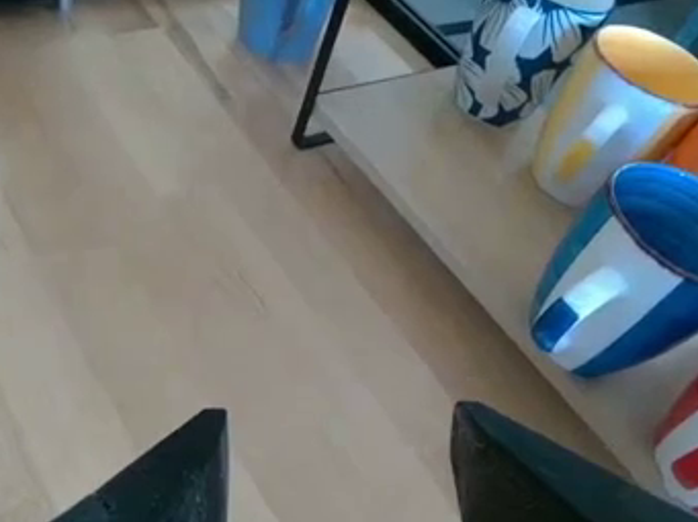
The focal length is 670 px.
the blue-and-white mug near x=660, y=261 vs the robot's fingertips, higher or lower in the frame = higher
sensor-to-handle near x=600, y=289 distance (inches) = 12.6
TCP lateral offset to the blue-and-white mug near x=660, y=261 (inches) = 6.5 to the right
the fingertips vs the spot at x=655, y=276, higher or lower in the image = lower
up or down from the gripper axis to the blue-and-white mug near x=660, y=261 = down
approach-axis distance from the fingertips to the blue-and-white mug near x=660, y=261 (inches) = 8.0
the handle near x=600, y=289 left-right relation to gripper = right
